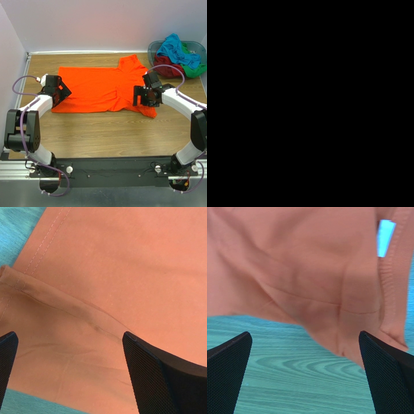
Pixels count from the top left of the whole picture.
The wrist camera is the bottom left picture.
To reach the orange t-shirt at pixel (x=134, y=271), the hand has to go right.
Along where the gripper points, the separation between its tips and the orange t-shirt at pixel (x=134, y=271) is 8.1 centimeters.
